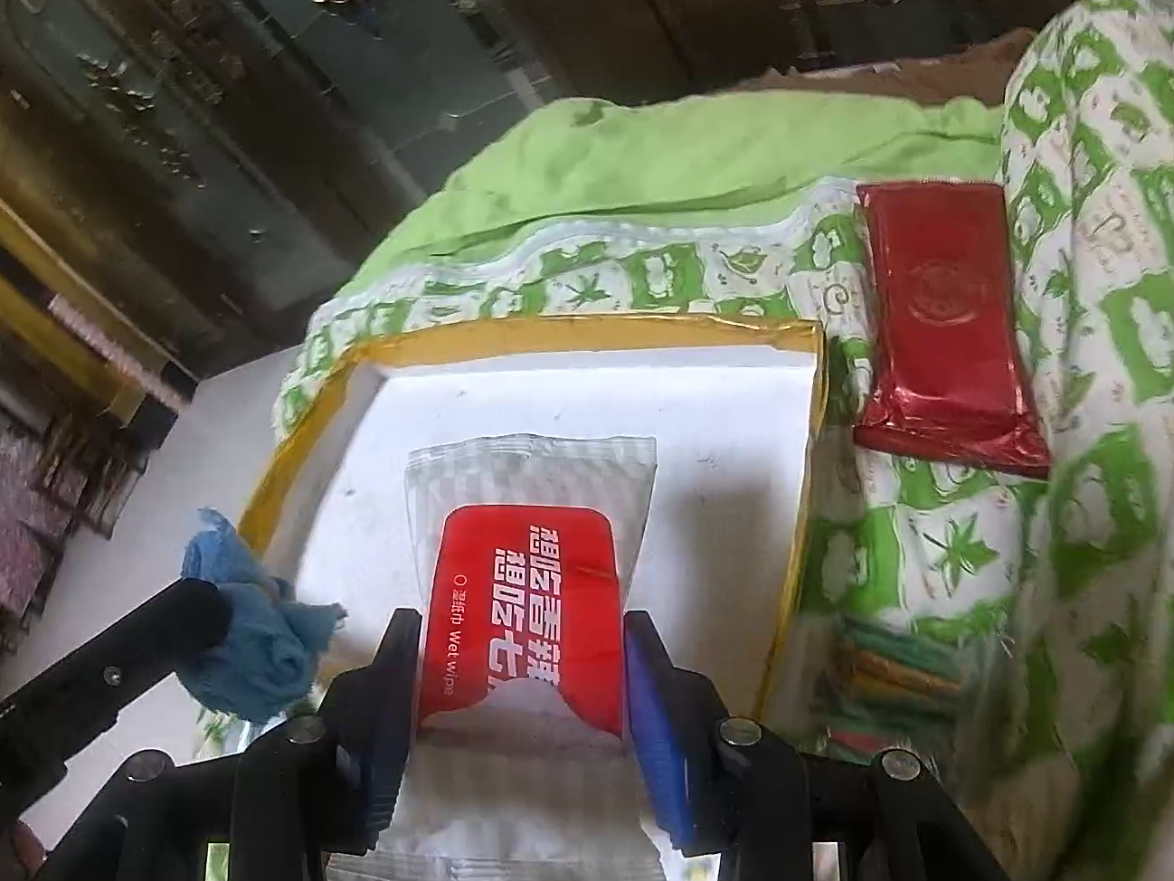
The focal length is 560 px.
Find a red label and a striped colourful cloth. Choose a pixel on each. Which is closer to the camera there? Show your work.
Red label: at (526, 606), depth: about 11.3 cm
Striped colourful cloth: at (897, 660), depth: about 14.2 cm
Comparison: 11.3 < 14.2
Answer: red label
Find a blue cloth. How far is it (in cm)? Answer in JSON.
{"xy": [255, 651], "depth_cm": 14.3}
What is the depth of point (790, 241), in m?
0.243
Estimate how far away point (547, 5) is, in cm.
67.2
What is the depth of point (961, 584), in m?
0.141
